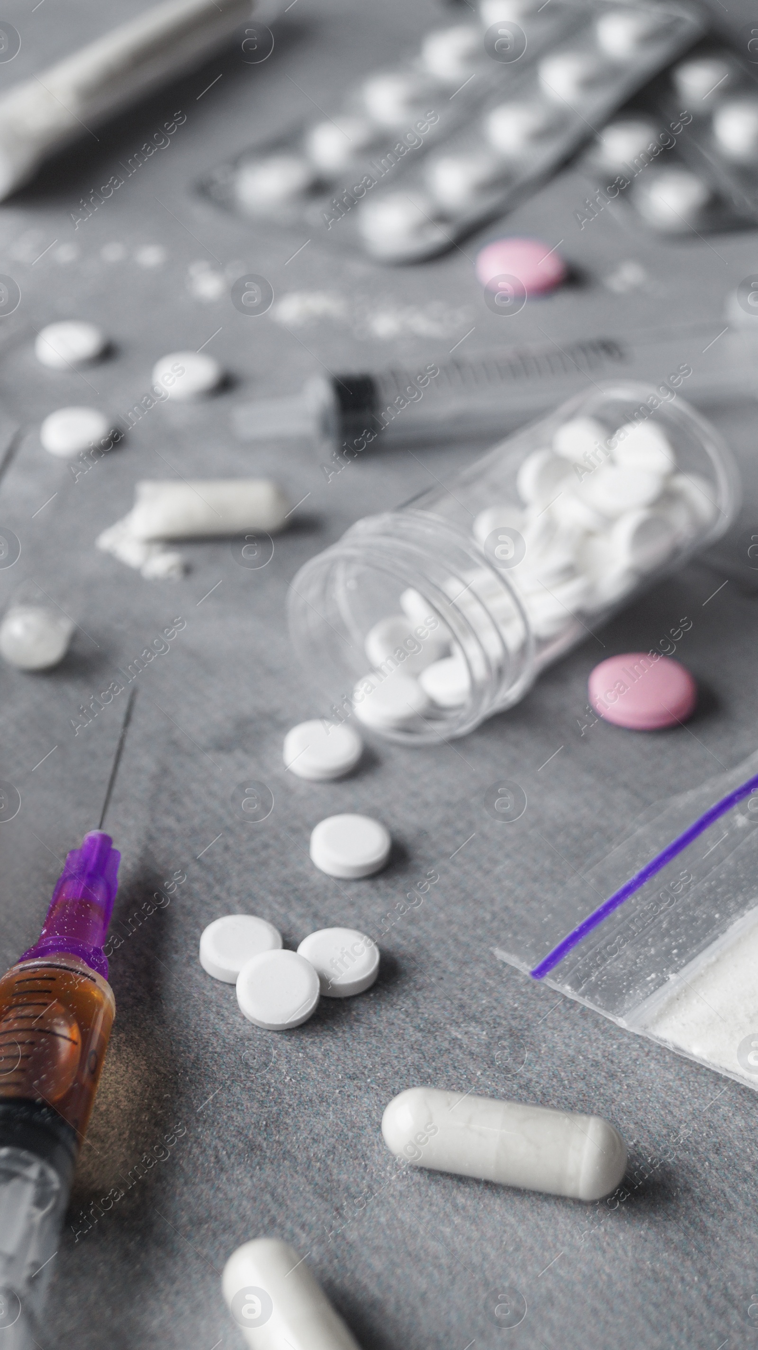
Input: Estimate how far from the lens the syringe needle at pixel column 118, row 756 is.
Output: 17.7 cm
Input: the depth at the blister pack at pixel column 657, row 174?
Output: 24.9 cm
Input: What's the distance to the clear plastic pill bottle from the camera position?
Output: 18.5 cm
